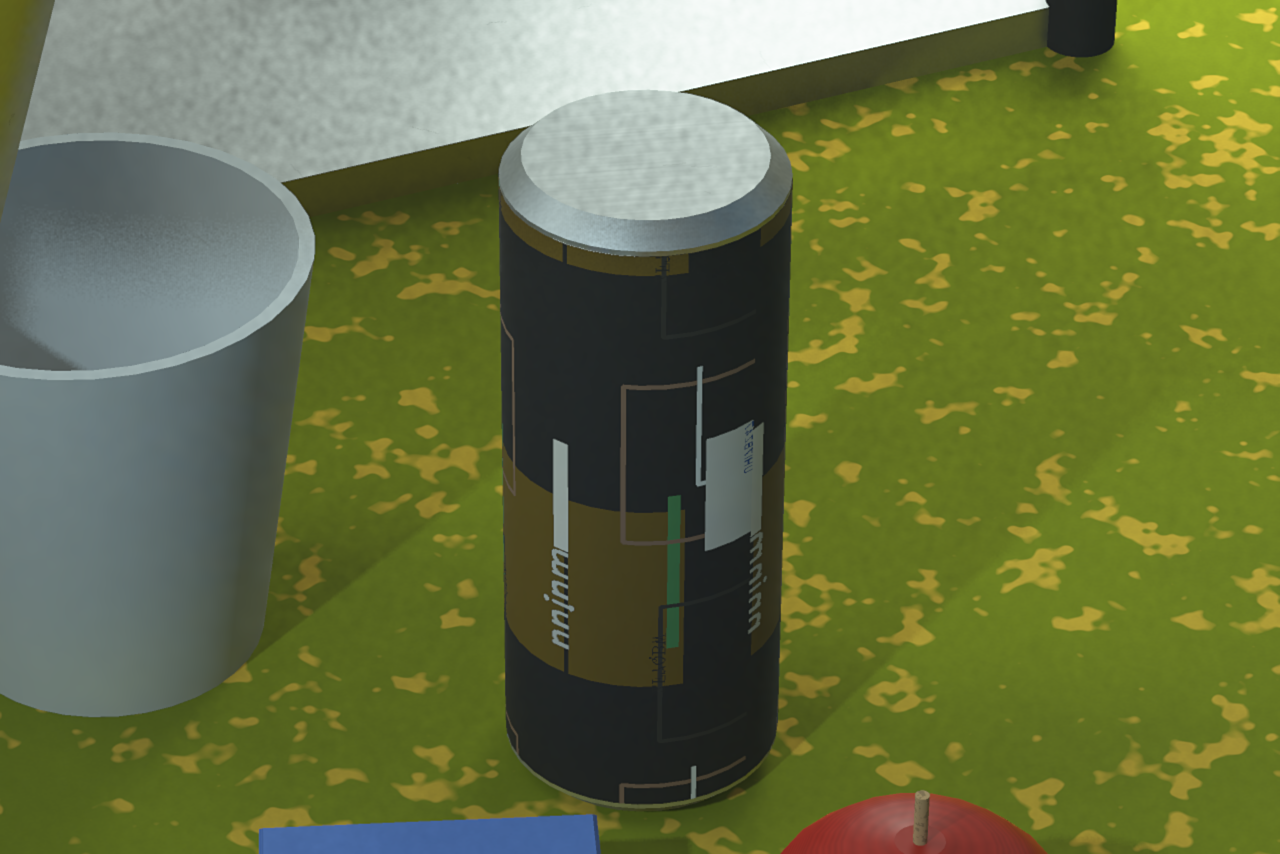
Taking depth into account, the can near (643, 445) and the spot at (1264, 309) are 0.244 metres apart.
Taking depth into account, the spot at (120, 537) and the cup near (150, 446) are 0.023 metres apart.
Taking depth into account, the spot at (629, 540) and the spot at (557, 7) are 0.300 metres apart.
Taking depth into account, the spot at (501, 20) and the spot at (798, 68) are 0.073 metres apart.
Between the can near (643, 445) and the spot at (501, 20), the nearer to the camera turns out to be the can near (643, 445).
